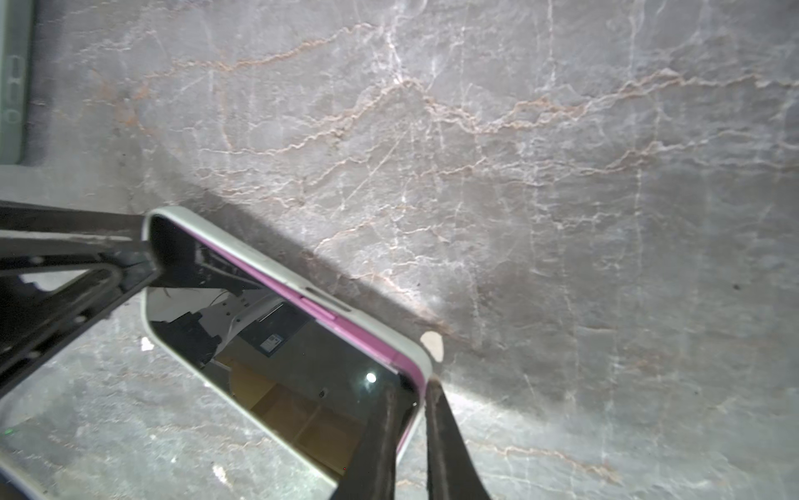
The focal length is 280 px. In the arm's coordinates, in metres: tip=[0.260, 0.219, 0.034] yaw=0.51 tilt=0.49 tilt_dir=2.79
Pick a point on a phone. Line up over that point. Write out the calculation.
Phone: pixel (237, 325)
Where the gripper would land: (417, 380)
Offset right in the picture ≈ -0.089 m
Offset up in the picture ≈ 0.009 m
Picture right, in the arm's axes = (cos(yaw), sin(yaw)) = (cos(0.51), sin(0.51)) = (0.873, 0.488)
Picture up, in the arm's axes = (-sin(yaw), cos(yaw)) = (-0.488, 0.873)
Move = offset right × picture right + offset up × picture up = -0.089 × (0.873, 0.488) + 0.009 × (-0.488, 0.873) = (-0.082, -0.036) m
Goal = tip + move = (0.260, 0.219) + (-0.082, -0.036) = (0.178, 0.183) m
Distance to move = √((-0.082)² + (-0.036)²) = 0.090 m
Already lined up (within 0.02 m)? 0.090 ≥ 0.02, so no
